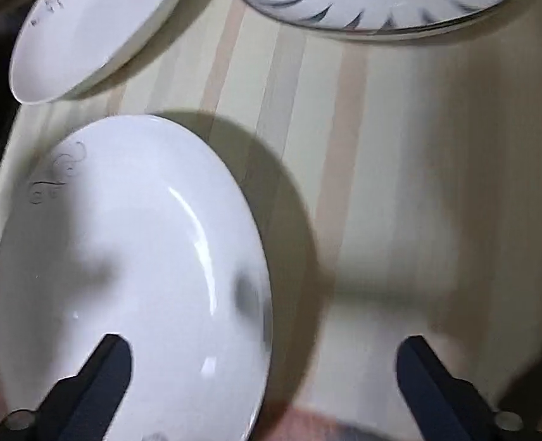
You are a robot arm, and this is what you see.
What's the depth to pixel (x=69, y=349)? No need to be exact. Reply in plain English.
Answer: Looks like 20 cm.
what depth is pixel (x=331, y=376) at
No need to be exact. Reply in plain English.
Answer: Somewhere near 15 cm.
What distance separates pixel (x=52, y=178) from the camera? No need to be exact. Reply in plain English.
Answer: 22 cm.
Work out how far pixel (x=161, y=142) is from the camera's viewpoint. No need to be exact. Reply in plain English.
Answer: 19 cm, roughly.
Verify: pixel (x=128, y=153) has smaller depth from the camera than pixel (x=201, y=372).
Answer: nope
What's the distance to pixel (x=228, y=151) from the camera position? No need to be exact. Reply in plain English.
Answer: Approximately 19 cm.
